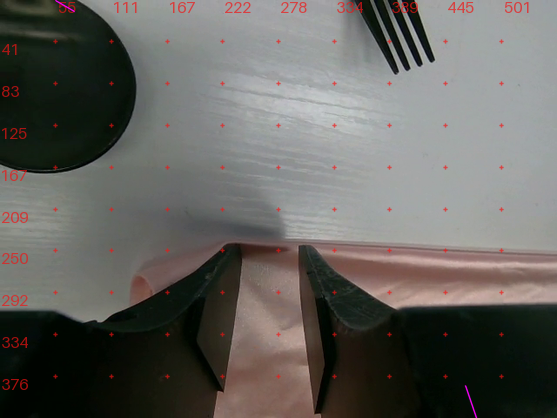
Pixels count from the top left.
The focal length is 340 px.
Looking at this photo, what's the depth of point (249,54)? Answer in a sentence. I'd estimate 12.6 centimetres.
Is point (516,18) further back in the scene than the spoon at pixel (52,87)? Yes
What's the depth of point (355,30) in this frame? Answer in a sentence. It's 13.8 centimetres away.
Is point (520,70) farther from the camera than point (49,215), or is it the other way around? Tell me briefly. point (520,70)
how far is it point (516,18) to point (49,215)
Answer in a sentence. The distance is about 22.4 centimetres.
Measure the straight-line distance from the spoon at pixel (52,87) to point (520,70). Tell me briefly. Roughly 21.2 centimetres in a straight line.
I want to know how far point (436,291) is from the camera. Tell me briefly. 20.7 centimetres.
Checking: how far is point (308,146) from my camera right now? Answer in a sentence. Its depth is about 14.8 centimetres.
